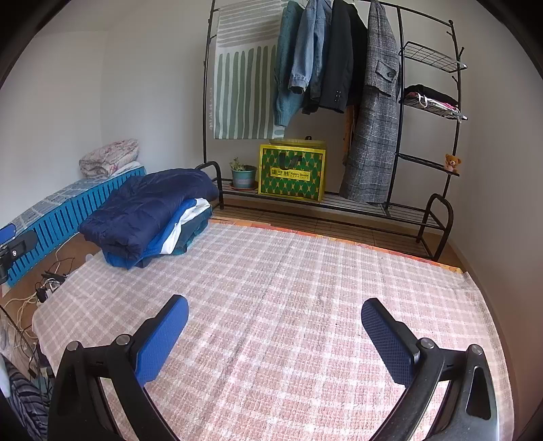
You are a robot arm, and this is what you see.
(1) Straight-line distance, pixel (273, 343) to the checked pink mat at (288, 288)? [millimeters] Just the number.
Solution: 130
(2) Which is the more distant of the checked pink mat at (288, 288) and pixel (244, 398)?
Solution: checked pink mat at (288, 288)
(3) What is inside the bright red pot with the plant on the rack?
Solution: The pot with the plant is blue, not bright red, and only the plant can be seen in it.
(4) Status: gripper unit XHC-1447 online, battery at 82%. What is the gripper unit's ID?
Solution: The gripper unit's ID is XHC-1447.
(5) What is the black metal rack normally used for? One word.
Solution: Storage
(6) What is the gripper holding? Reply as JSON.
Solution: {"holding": null}
